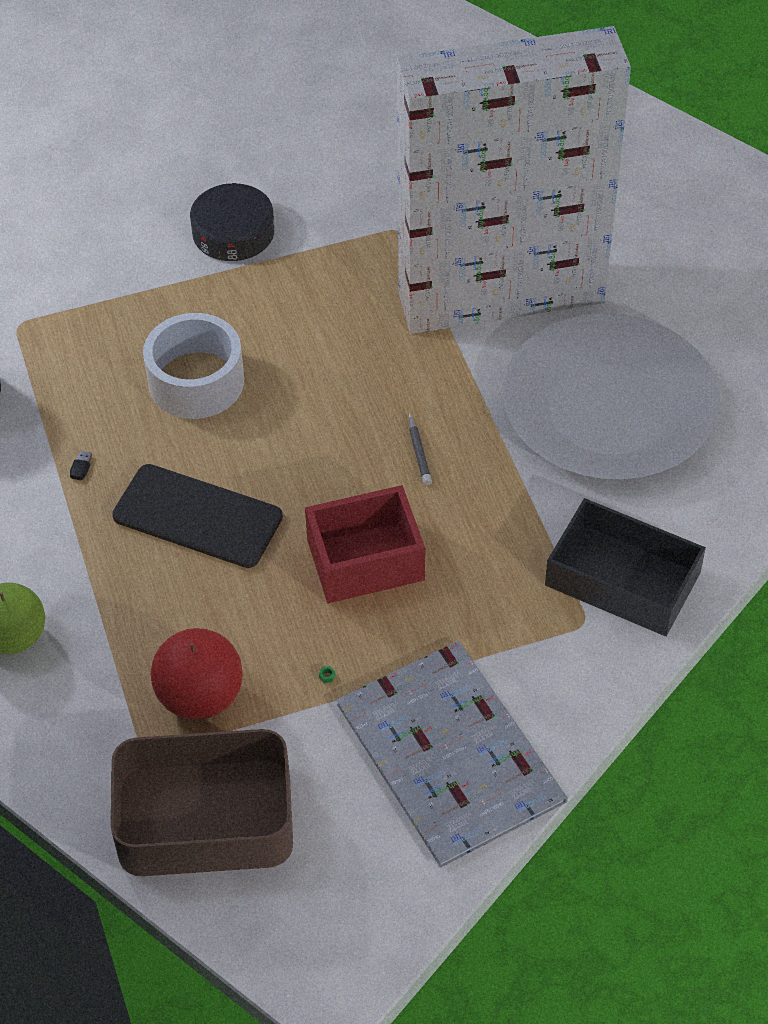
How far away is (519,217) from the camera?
187.4 cm

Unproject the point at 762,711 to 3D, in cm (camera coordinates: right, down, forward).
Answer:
(49.5, 26.1, 260.8)

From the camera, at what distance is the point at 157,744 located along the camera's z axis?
165.3 cm

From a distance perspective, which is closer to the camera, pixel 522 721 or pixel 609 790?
pixel 522 721

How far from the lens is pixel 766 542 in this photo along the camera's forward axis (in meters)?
1.819

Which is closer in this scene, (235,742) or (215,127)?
(235,742)

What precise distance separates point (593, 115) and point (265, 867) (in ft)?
2.375

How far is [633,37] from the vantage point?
340.4cm

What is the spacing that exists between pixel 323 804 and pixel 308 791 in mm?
18

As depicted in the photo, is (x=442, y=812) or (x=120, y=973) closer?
(x=442, y=812)

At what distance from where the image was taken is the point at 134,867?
161.6 cm

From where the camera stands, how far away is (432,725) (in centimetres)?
169.8

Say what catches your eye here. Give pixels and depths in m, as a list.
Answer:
- can [232, 222]: 2.022 m
- bin [365, 544]: 1.819 m

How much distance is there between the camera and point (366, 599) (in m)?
1.787

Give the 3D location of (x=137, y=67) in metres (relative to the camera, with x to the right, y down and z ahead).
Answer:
(-0.274, -0.494, 2.217)

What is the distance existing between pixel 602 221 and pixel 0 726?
2.405ft

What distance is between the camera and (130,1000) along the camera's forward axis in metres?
2.380

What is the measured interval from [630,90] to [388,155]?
0.929ft
